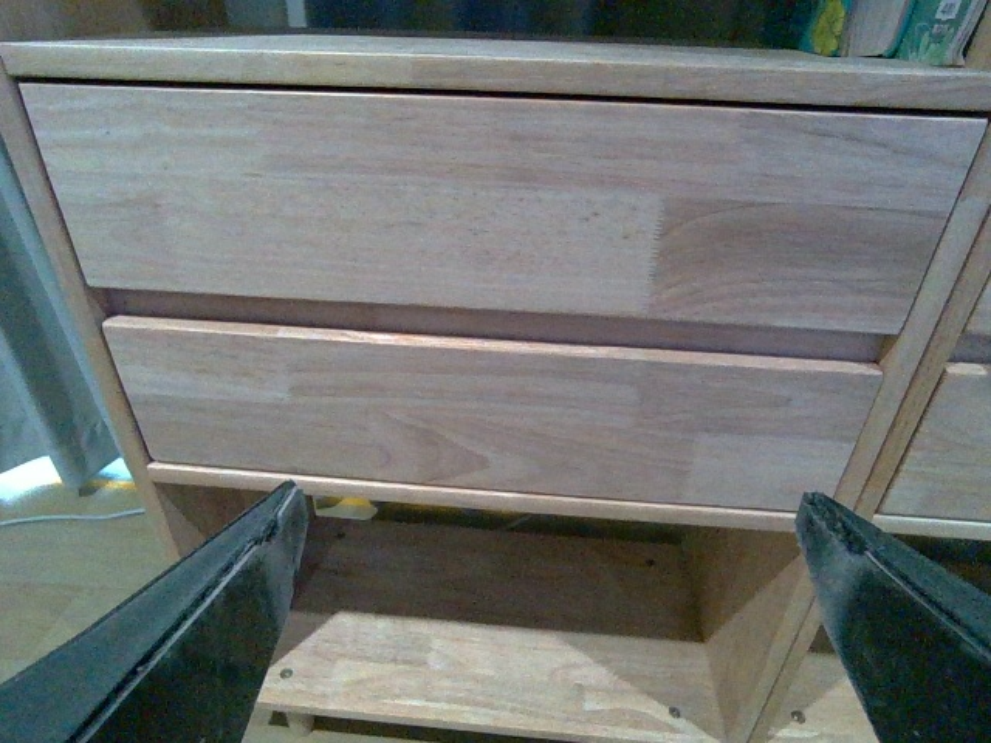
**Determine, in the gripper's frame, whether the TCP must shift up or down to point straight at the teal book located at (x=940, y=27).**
up

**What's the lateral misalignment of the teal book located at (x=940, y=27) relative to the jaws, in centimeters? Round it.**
25 cm right

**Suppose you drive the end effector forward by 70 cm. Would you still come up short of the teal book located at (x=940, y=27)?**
no

